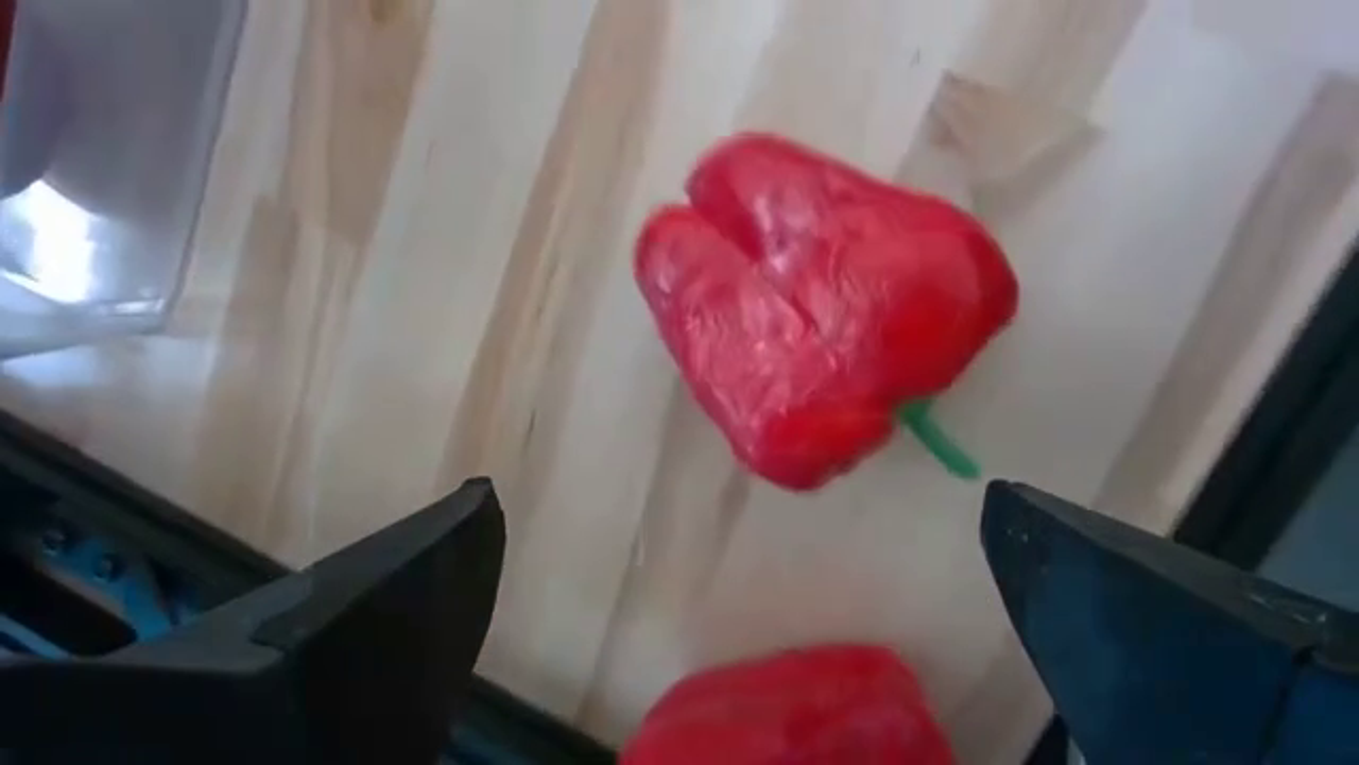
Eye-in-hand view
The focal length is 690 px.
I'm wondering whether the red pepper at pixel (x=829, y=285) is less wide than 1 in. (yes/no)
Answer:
No
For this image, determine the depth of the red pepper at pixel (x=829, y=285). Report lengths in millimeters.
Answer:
120 mm
